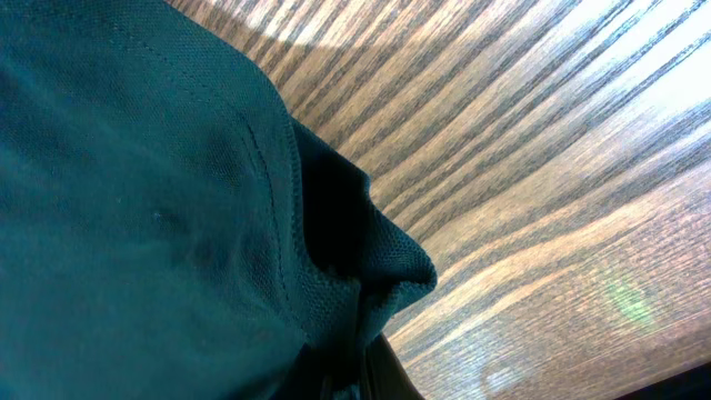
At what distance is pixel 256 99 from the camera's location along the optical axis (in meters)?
0.10

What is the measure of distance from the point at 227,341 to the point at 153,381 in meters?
0.06

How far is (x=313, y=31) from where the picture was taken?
100 mm

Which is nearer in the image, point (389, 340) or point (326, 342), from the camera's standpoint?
point (326, 342)

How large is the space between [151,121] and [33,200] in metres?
0.07

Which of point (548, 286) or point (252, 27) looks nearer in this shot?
point (252, 27)

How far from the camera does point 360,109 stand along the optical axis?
110mm

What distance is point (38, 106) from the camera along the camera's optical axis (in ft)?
0.37

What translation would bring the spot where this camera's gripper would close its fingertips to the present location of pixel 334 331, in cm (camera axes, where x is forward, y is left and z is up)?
(-2.0, 0.3, 0.7)

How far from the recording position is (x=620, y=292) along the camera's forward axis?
13.5 cm

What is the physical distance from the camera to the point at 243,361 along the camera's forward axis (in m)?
0.16

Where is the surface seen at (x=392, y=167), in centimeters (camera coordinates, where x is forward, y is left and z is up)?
(11.8, -1.3, 1.0)

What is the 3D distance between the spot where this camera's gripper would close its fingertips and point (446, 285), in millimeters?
60

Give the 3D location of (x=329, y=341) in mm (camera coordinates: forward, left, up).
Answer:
(73, 5, -29)

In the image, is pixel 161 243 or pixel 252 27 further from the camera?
pixel 161 243

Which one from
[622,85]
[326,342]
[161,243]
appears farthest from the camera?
[161,243]

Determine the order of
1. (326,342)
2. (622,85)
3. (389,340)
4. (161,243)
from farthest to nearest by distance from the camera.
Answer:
(389,340) > (161,243) > (622,85) > (326,342)

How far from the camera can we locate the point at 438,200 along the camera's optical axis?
123mm

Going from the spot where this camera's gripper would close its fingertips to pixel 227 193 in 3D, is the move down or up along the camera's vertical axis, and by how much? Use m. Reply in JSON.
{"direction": "up", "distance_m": 0.037}

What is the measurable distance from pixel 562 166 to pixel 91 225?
6.58 inches

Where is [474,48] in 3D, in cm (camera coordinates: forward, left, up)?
(9.8, -3.4, 4.1)

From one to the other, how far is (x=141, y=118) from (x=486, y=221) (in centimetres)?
11.7

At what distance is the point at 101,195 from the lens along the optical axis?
0.417ft

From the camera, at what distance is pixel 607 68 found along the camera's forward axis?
0.10m

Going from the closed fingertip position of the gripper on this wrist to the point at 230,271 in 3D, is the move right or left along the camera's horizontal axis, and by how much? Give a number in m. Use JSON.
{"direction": "left", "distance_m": 0.044}

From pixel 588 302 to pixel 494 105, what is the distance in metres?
0.09

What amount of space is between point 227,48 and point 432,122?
63mm
